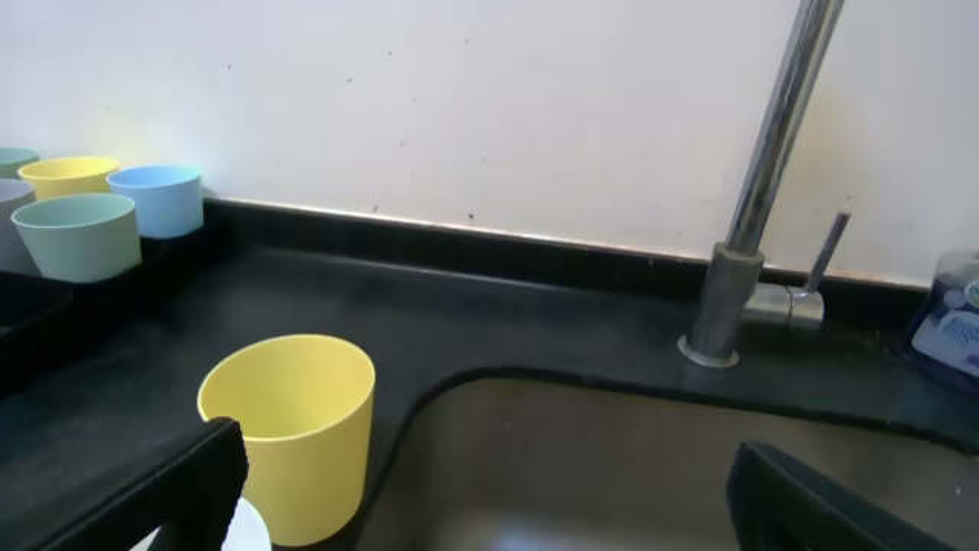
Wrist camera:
Q: left or right of the jaws: the tap
1. right
2. left
A: 1
Q: The distance from the gripper fingertips to the yellow cup seen at [291, 384] is what?
1. 19.4 cm
2. 38.7 cm
A: 1
Q: The tap — how far ahead of the fingertips along the approach axis?
1. 11.6 cm
2. 2.4 cm
3. 5.3 cm
4. 25.4 cm
A: 4
